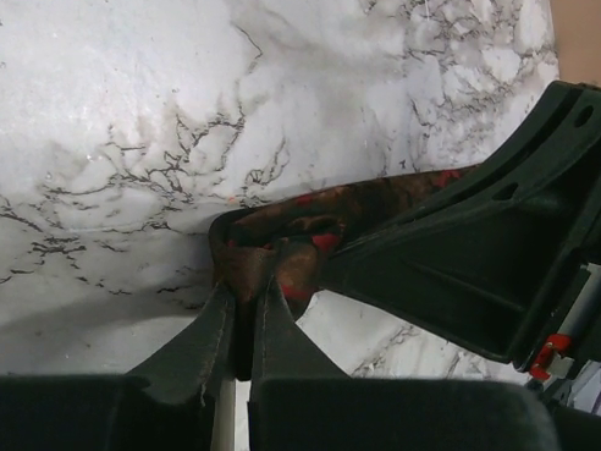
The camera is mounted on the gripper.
**Need depth of point (422,148) from the camera.
a. 11 inches b. 7 inches**
a. 11 inches

**What's the range from the camera to point (246,368)? Roughly is fine.**
5 inches

**What's the camera depth reading for point (463,53)?
a. 12 inches b. 1 inch c. 6 inches d. 3 inches**
a. 12 inches

**how far away is point (489,58) from the camera in this shot
a. 24 inches b. 14 inches**
b. 14 inches

**Which is at a greater distance from the camera, point (320,342) or point (252,86)?
a. point (252,86) b. point (320,342)**
b. point (320,342)

**How far does point (348,315) lie from the point of view of this shot?
a. 10 inches b. 16 inches**
a. 10 inches

**For the log: distance between point (489,58) and point (422,148)?
a. 5 inches b. 7 inches**
a. 5 inches

